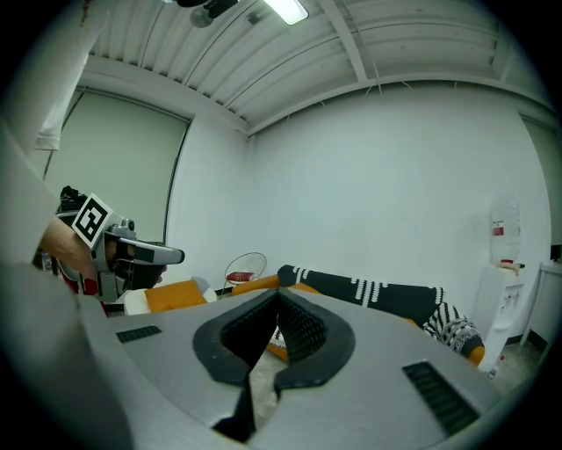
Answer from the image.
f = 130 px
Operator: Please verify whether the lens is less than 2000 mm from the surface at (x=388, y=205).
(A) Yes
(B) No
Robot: A
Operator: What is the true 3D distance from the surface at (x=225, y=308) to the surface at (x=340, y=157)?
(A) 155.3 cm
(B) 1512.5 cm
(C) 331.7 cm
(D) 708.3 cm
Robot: A
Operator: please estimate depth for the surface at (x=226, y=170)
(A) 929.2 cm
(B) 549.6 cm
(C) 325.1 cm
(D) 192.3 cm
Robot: D
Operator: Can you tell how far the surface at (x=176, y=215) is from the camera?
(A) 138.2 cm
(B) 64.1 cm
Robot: A
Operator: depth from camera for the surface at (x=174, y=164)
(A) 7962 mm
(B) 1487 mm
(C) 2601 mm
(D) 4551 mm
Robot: B
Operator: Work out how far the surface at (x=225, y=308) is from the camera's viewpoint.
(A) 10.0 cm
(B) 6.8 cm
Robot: B
